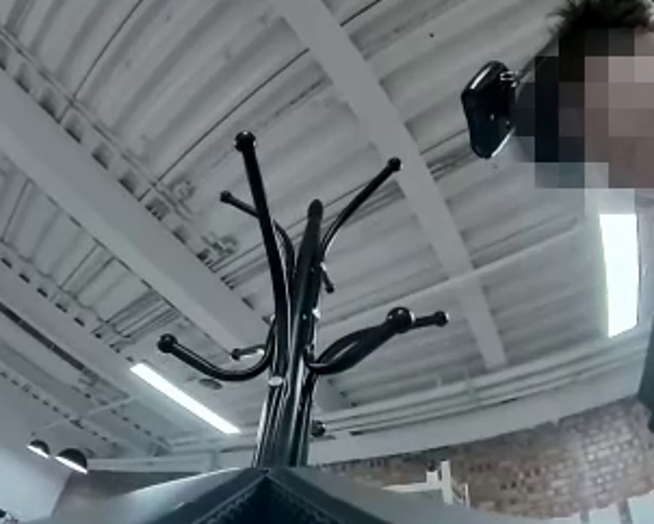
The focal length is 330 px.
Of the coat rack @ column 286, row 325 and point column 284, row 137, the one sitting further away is point column 284, row 137.
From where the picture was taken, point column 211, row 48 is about 148 centimeters away.
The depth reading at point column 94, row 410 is 348 centimeters.
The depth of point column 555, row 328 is 245 centimeters.
